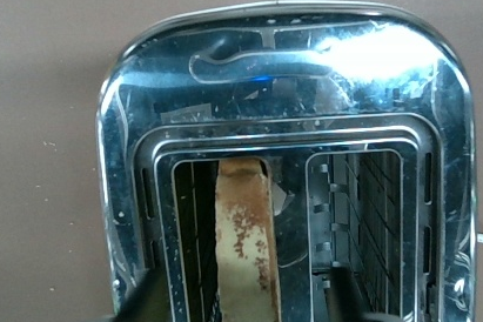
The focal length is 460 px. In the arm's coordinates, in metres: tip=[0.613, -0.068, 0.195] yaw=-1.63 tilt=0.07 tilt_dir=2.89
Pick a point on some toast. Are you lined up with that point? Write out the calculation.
Toast: pixel (246, 273)
Going straight down, the gripper lands at: (246, 288)
Offset right in the image: about 0.001 m
Offset up in the image: about 0.013 m
Image right, in the arm's axes = (cos(yaw), sin(yaw)) = (cos(-1.63), sin(-1.63)) = (-0.059, -0.998)
Image up, in the arm's axes = (-sin(yaw), cos(yaw)) = (0.998, -0.059)
Move = offset right * image right + offset up * image up = 0.001 * (-0.059, -0.998) + 0.013 * (0.998, -0.059) = (0.013, -0.002) m
Target = tip + move = (0.613, -0.068) + (0.013, -0.002) = (0.626, -0.070) m
Distance to move = sqrt(0.013^2 + (-0.002)^2) = 0.013 m
Lined up (within 0.02 m)? 0.013 < 0.02, so yes
